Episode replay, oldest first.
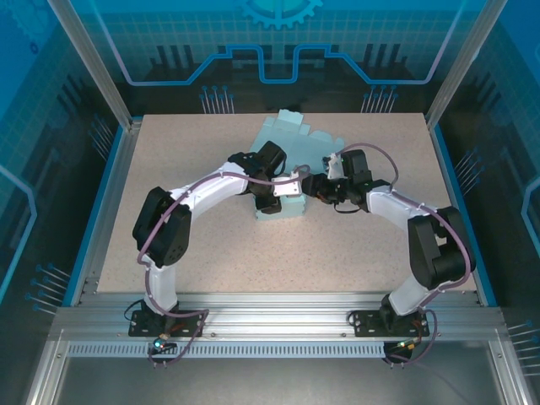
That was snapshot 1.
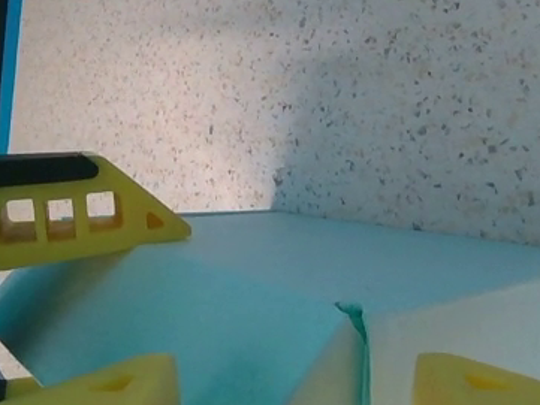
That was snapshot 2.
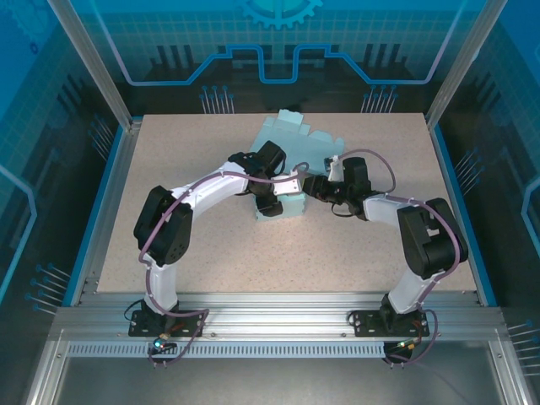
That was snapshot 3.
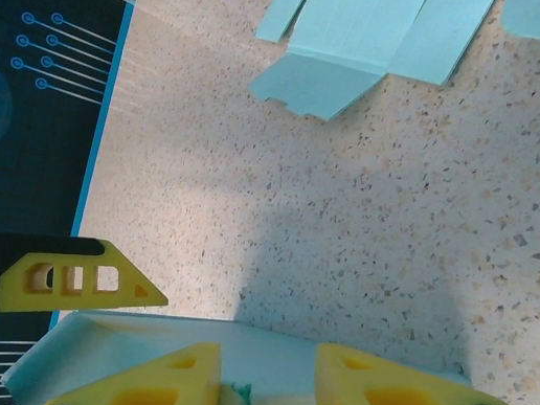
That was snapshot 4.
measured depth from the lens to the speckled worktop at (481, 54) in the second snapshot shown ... 19.1 centimetres
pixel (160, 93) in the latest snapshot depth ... 46.7 centimetres
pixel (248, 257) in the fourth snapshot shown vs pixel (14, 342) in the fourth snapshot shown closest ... Pixel (248, 257) in the fourth snapshot shown
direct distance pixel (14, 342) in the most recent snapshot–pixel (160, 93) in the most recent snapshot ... 50.8 centimetres
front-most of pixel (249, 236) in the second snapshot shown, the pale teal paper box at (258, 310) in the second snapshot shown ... The pale teal paper box at (258, 310) in the second snapshot shown
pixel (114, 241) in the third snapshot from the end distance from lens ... 15.7 centimetres
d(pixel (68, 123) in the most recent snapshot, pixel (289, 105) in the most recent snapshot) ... 58.8 centimetres
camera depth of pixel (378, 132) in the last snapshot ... 20.6 centimetres
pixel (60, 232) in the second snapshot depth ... 15.3 centimetres
